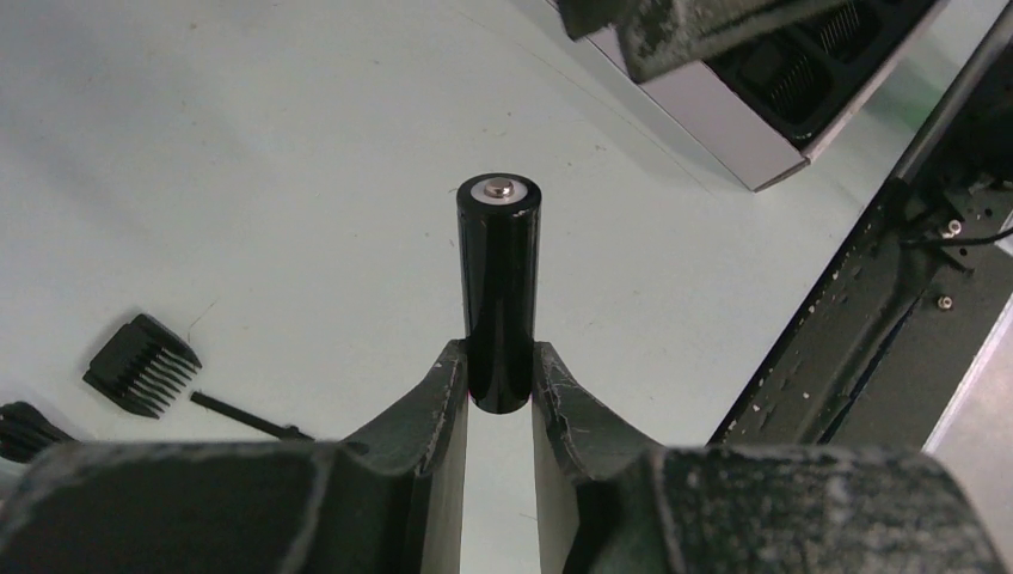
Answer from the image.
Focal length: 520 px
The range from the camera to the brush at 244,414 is 31.4 cm.
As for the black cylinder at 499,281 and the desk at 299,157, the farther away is the desk.
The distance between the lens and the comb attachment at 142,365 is 30.3 cm.
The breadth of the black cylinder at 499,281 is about 1.6 cm.
